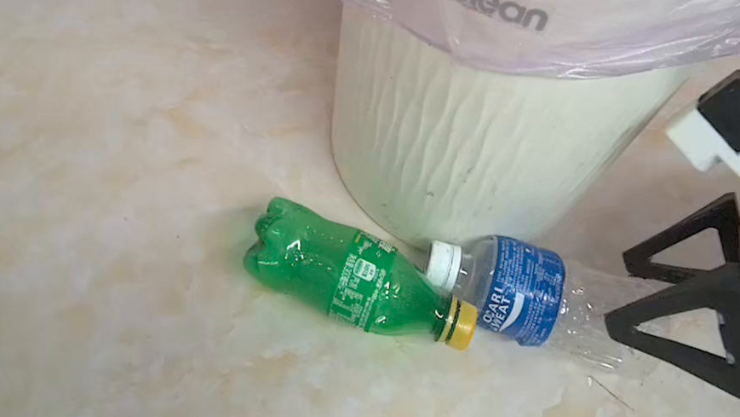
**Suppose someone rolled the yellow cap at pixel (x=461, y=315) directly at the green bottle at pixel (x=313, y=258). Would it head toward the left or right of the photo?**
left

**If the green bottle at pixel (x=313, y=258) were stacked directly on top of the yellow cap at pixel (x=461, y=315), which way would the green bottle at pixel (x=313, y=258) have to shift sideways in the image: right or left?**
right

